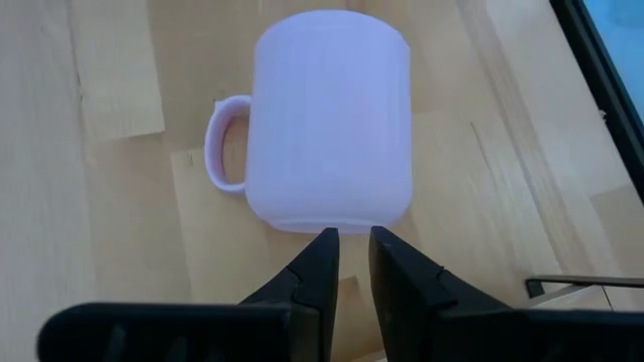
Tell me whether the pink mug at (327, 121) is above or below the gripper axis in the wrist view, and how far. Answer in cm. Format: JSON Use signs: + is up. Answer: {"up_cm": 3.4}
How far do I need to slide sideways to line up with the pink mug at (327, 121)? Answer in cm. Format: JSON Use signs: + is right. Answer: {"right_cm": -0.9}
how much further does the gripper need to advance to be level with the pink mug at (327, 121)
Answer in cm. Format: JSON Answer: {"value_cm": 3.8}
